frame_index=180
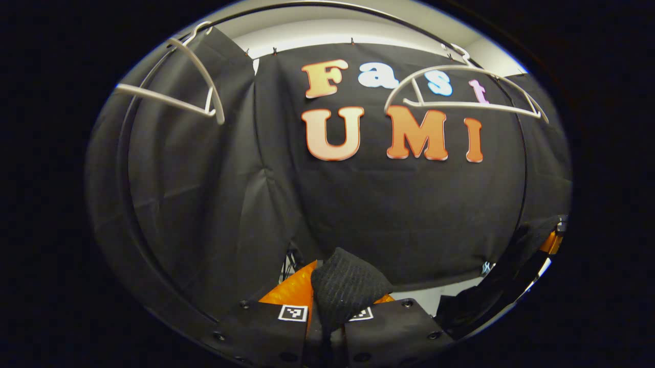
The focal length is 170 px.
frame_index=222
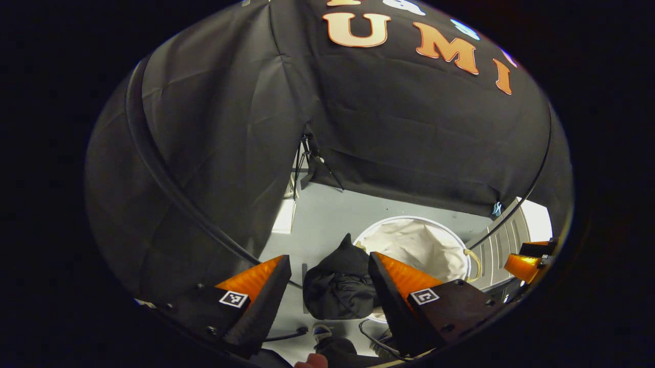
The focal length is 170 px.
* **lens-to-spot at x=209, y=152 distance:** 48 centimeters.
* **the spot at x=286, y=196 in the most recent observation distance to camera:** 101 centimeters.
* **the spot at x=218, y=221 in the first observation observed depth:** 59 centimeters.
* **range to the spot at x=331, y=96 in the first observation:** 83 centimeters.
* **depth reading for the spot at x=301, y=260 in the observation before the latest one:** 95 centimeters.
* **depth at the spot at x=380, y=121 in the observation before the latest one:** 78 centimeters.
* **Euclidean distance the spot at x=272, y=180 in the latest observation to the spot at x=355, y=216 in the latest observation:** 52 centimeters.
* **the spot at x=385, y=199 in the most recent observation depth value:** 101 centimeters.
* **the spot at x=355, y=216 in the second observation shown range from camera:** 94 centimeters.
